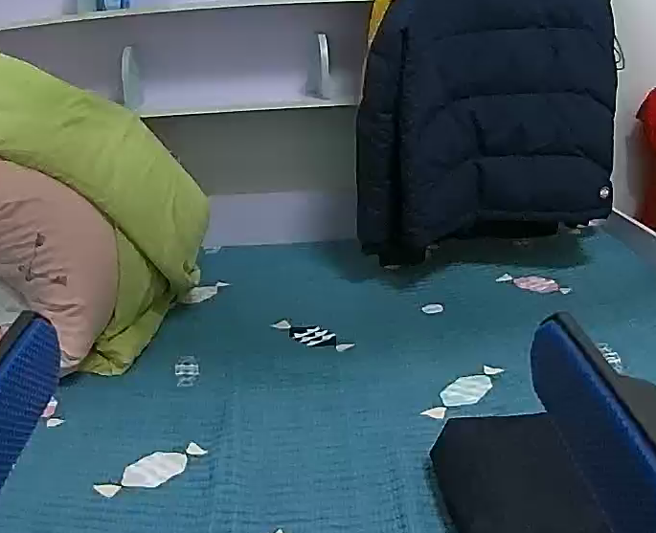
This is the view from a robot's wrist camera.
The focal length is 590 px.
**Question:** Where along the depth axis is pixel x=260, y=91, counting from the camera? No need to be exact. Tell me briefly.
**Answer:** Pixel x=260, y=91 sits 1.4 meters from the camera.

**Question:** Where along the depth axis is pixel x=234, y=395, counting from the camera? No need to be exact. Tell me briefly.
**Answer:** Pixel x=234, y=395 sits 1.0 meters from the camera.

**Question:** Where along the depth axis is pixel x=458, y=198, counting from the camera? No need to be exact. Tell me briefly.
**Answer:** Pixel x=458, y=198 sits 1.2 meters from the camera.

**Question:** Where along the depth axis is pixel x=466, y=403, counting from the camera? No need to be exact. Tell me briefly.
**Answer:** Pixel x=466, y=403 sits 0.9 meters from the camera.

